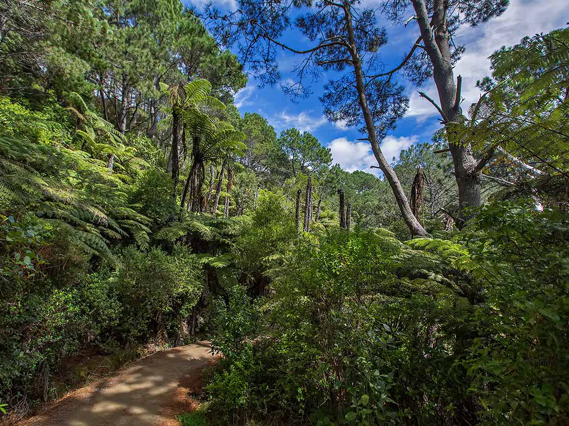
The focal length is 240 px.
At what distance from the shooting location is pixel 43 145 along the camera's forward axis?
5.16m

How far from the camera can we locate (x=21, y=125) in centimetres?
562

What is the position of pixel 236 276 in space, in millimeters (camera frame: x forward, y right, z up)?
(7491, -1505, -1980)

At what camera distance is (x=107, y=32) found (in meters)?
9.50

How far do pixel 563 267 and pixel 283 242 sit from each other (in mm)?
7212

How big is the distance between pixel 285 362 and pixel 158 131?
2095cm

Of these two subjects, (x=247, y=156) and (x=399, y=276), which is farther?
(x=247, y=156)

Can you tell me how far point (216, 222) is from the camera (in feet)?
29.2

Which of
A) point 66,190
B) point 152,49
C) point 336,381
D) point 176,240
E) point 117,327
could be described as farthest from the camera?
point 152,49

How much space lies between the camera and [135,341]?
5258 mm

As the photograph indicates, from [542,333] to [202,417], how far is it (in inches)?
161

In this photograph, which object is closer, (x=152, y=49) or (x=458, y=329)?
(x=458, y=329)

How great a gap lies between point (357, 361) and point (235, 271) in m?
6.15

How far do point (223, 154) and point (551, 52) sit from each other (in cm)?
700

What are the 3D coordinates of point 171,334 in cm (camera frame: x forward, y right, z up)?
(611, -287, -309)

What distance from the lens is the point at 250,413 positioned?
3.32 meters

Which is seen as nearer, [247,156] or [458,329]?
[458,329]

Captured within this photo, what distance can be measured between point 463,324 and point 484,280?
817 mm

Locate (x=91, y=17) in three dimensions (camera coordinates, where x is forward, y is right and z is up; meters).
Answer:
(8.01, -6.48, 6.55)

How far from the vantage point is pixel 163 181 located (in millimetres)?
7637

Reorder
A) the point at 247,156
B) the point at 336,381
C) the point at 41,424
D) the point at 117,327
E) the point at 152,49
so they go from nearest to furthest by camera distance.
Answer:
1. the point at 336,381
2. the point at 41,424
3. the point at 117,327
4. the point at 152,49
5. the point at 247,156

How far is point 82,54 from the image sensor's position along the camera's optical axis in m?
9.98

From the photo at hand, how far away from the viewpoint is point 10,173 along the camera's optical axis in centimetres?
346
